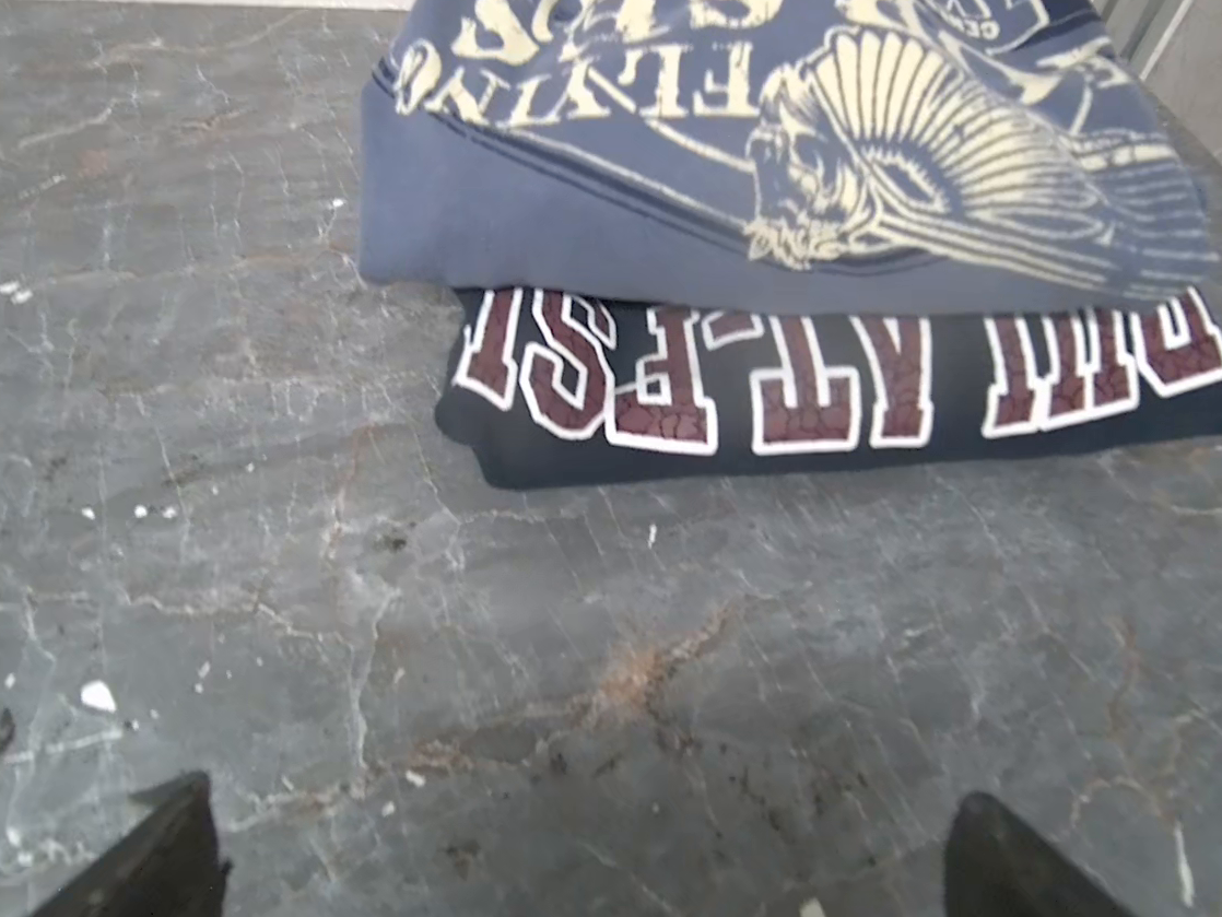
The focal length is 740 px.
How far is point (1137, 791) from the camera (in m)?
0.162
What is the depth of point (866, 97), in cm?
16.1
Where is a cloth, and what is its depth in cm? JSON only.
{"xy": [753, 78], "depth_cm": 16.2}
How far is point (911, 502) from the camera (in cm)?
20.6
